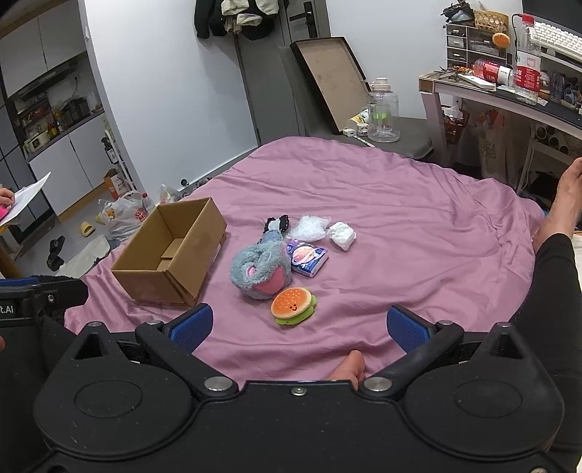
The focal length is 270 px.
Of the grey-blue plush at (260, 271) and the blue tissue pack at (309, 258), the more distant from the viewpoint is the blue tissue pack.
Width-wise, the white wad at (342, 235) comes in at 5 centimeters.
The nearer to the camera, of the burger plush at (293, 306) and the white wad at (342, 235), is the burger plush.
